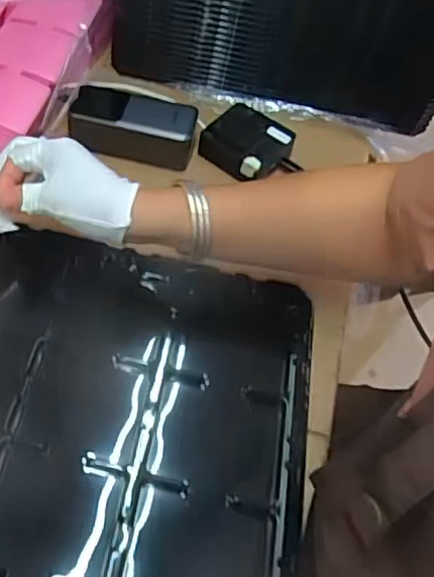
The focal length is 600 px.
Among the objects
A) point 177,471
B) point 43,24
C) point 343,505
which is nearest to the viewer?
point 343,505

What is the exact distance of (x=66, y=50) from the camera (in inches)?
23.94

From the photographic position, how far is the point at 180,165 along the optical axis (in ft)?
2.019

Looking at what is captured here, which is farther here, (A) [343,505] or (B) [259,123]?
(B) [259,123]

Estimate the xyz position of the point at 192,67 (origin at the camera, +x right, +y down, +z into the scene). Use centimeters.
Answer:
(-2.8, -25.5, 66.2)

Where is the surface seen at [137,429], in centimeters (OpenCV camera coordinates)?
(-6.3, 10.5, 47.8)

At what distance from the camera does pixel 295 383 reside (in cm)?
50.9

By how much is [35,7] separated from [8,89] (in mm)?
130

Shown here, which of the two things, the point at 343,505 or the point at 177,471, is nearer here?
the point at 343,505

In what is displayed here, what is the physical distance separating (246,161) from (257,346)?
7.40 inches

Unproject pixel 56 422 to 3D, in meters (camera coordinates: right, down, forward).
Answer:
(-0.126, 0.101, 0.472)

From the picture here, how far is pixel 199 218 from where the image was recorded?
0.462 meters

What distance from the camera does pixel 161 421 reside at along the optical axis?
48.1 centimetres

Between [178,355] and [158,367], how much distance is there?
19 mm

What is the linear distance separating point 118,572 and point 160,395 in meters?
0.124

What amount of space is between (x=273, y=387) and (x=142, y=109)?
0.305m

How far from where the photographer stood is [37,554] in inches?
16.76

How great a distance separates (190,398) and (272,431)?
0.065 m

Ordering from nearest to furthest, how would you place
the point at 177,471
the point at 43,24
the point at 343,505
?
the point at 343,505 < the point at 177,471 < the point at 43,24

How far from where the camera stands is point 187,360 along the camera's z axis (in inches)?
20.01

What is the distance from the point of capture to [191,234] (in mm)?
464

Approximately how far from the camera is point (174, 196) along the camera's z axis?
464 mm
